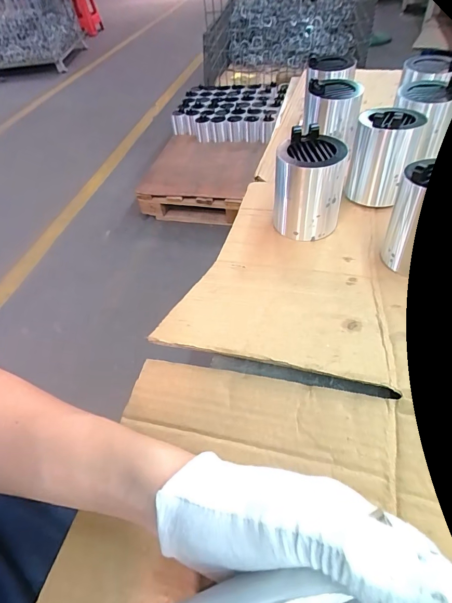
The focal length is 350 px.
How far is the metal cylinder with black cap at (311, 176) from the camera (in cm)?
47.1
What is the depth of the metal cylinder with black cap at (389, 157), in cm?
50.6
